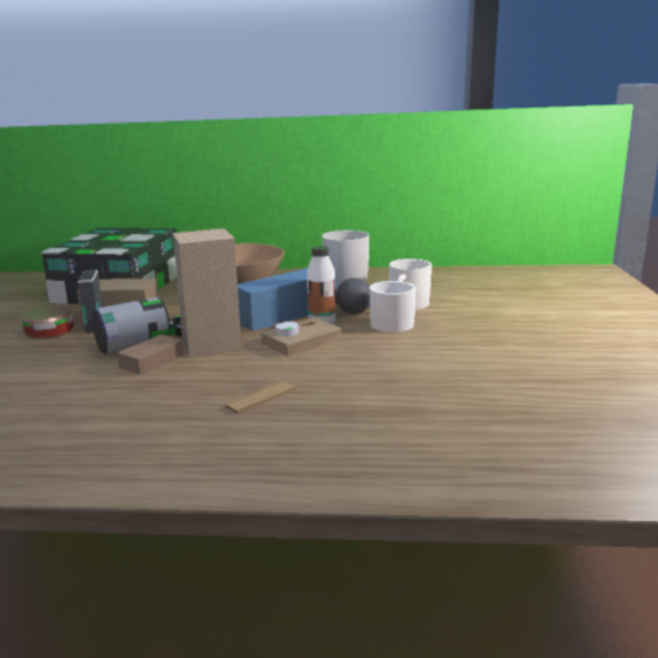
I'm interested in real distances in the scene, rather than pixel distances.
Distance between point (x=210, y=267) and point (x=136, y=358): 17.5 cm
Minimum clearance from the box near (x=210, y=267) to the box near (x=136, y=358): 0.7 cm
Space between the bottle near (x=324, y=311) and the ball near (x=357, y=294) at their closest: 1.2 cm
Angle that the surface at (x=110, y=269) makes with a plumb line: 0°
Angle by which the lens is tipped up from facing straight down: 70°
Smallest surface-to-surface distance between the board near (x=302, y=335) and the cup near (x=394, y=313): 7.4 cm
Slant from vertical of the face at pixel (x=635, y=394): 90°
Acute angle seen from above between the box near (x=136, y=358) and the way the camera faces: 34°
